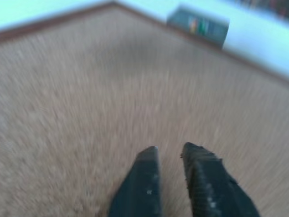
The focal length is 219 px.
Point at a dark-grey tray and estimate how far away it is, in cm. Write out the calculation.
Position in the image: (198, 25)
Edge pixels: (174, 12), (226, 35)
Span in pixels = sqrt((226 - 174)^2 + (35 - 12)^2) = 57 px
Real span ≈ 9.4 cm
Distance = focal length * real span / span in pixels = 219 * 9.4 / 57 = 36.1 cm
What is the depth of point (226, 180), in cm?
6.9
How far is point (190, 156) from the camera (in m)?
0.082
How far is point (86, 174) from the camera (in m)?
0.119
